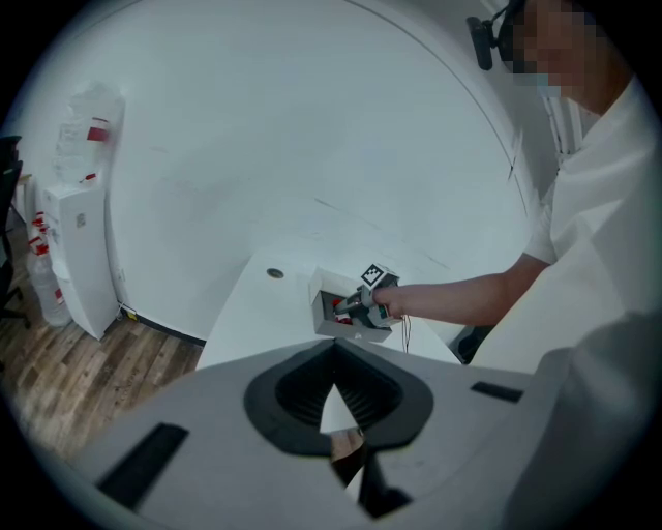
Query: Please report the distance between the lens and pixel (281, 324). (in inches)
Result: 14.6 in
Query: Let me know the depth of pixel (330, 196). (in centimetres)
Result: 58.9 cm
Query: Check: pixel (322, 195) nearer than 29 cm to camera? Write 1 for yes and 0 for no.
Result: 0
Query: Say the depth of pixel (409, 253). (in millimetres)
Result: 792 mm
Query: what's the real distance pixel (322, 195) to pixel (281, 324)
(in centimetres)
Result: 48.1 cm
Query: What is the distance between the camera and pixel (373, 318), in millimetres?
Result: 378 mm
